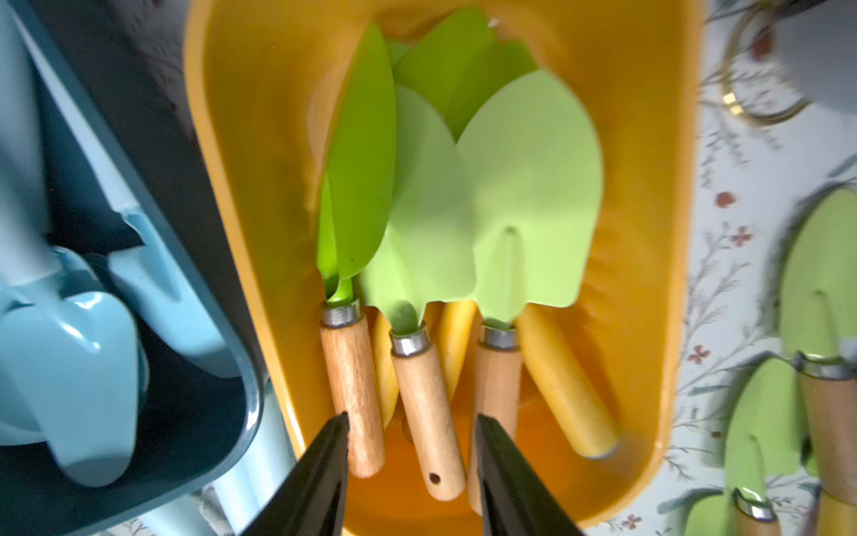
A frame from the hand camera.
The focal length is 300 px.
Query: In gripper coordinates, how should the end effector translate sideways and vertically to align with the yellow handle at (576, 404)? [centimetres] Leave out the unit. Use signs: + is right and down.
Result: [7.9, 3.7]
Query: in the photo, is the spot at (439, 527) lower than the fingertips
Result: yes
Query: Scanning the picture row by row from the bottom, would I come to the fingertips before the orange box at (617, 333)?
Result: yes
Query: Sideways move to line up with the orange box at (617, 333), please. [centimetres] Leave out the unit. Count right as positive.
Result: 9.7
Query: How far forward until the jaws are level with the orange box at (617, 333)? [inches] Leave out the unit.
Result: 2.1
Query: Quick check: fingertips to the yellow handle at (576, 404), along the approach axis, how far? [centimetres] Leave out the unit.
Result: 4.2
